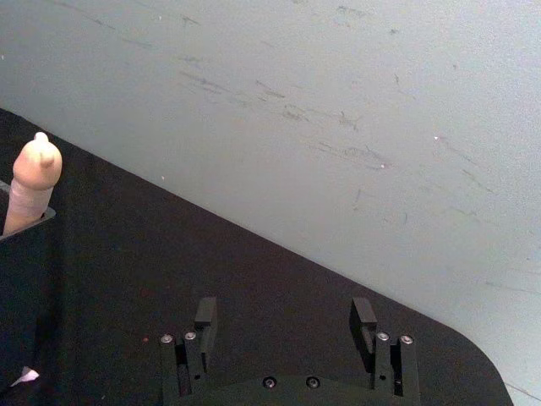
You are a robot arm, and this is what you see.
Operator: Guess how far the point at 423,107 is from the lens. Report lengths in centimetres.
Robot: approximately 35.2 cm
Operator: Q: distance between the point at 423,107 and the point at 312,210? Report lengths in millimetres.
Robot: approximately 173 mm
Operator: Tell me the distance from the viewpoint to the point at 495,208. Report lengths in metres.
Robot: approximately 0.369 m
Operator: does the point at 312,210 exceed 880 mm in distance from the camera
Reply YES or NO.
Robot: NO
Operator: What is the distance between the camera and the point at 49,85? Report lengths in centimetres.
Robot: approximately 47.1 cm
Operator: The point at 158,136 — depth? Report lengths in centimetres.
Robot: approximately 45.1 cm
